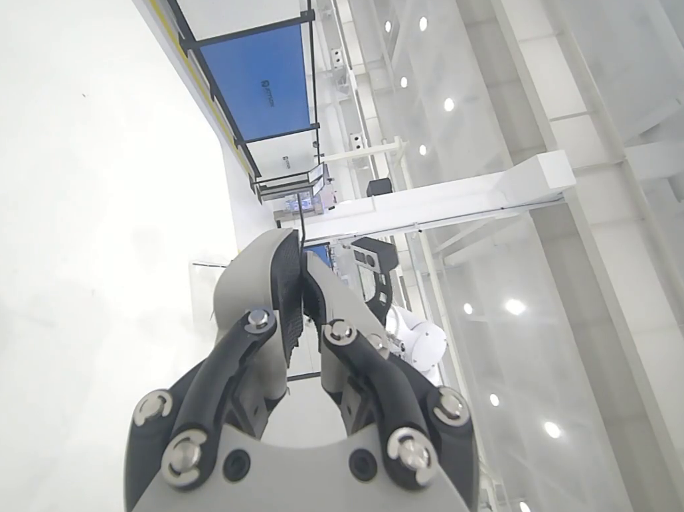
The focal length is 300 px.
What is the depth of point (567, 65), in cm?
294.4
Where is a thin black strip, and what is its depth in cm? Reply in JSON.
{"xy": [309, 14], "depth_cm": 220.8}
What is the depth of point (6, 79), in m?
0.193
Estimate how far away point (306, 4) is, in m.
2.130
